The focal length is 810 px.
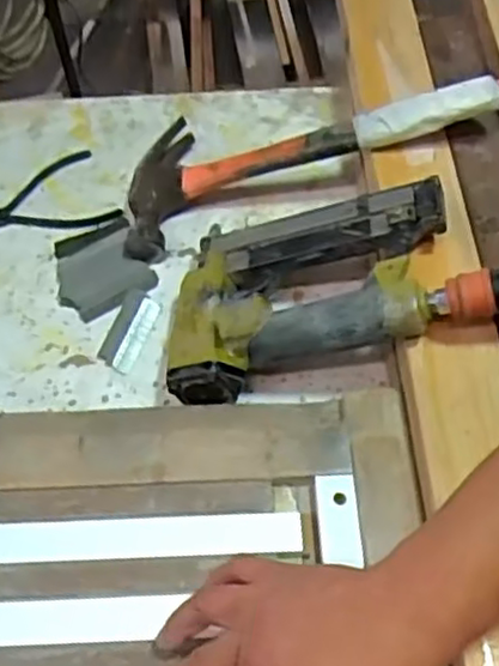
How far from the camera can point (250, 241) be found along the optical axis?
57.9 centimetres

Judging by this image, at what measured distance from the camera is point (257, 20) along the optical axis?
1808 mm

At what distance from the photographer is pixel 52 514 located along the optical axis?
48.3 centimetres

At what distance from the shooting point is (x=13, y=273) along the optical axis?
0.620 meters

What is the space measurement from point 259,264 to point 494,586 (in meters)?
0.288

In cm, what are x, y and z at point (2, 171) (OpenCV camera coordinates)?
(-21.0, -13.7, 67.9)

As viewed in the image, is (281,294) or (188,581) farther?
(281,294)

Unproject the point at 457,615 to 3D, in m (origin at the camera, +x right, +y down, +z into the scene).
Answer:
(0.091, 0.124, 0.356)

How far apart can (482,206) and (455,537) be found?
28.3 centimetres

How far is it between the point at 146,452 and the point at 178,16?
153.8 centimetres

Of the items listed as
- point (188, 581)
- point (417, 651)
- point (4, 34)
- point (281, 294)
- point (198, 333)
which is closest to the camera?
point (417, 651)

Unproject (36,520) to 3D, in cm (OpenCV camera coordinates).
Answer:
(-12.8, 11.3, 48.0)

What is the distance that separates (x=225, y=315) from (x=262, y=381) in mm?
60

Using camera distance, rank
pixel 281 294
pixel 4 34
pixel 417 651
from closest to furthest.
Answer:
pixel 417 651 → pixel 281 294 → pixel 4 34

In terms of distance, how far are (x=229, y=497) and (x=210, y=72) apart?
1.427m

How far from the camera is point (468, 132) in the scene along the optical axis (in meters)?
0.606

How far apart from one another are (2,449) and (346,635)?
25.5cm

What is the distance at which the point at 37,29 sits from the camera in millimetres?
1038

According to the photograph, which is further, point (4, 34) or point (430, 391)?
point (4, 34)

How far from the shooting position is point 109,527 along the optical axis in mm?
477

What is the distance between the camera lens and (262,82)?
1.759 m

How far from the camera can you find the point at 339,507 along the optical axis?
1.586 feet

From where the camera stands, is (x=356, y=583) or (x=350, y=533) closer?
(x=356, y=583)
